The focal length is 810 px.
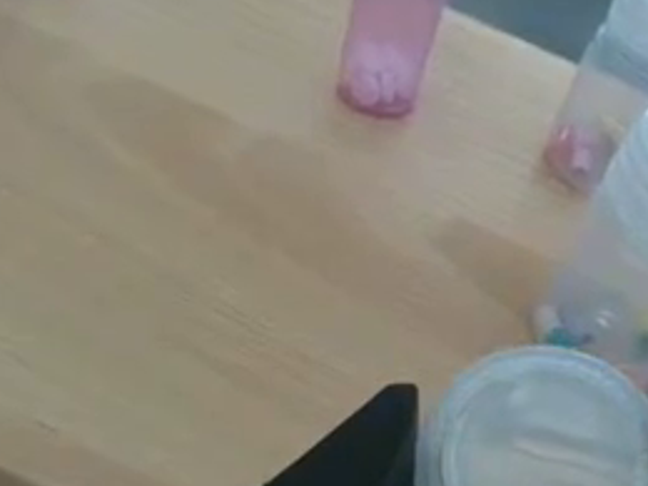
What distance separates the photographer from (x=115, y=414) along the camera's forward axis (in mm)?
159

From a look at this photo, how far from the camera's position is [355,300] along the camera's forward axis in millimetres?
184

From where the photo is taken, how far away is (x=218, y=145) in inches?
8.36

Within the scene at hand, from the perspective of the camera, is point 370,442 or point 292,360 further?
point 292,360

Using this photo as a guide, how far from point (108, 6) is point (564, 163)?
136 mm

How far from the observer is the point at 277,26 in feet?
0.820

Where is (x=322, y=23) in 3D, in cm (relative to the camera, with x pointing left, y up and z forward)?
(-0.1, 6.7, 25.4)

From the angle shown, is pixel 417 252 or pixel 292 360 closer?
pixel 292 360

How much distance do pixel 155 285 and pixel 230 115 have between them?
59mm

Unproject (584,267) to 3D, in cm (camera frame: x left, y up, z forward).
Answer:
(-5.7, -0.5, 17.1)

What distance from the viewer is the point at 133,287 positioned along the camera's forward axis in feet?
0.588

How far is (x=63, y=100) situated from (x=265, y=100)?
4.9 cm

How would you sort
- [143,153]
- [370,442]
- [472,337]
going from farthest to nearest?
[143,153], [472,337], [370,442]

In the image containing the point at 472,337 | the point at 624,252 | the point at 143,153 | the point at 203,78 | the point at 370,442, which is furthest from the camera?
the point at 203,78

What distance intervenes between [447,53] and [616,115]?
0.063 meters

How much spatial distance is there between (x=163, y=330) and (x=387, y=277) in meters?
0.051

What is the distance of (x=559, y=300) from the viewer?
0.185 m

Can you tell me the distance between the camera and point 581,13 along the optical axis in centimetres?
205.9

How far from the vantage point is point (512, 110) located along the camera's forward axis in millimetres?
240

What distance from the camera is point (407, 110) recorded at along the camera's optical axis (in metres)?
0.231

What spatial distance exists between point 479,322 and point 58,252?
0.092 metres

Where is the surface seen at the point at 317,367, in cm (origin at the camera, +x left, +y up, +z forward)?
(0.1, -2.6, 17.1)

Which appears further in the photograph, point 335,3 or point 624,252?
point 335,3
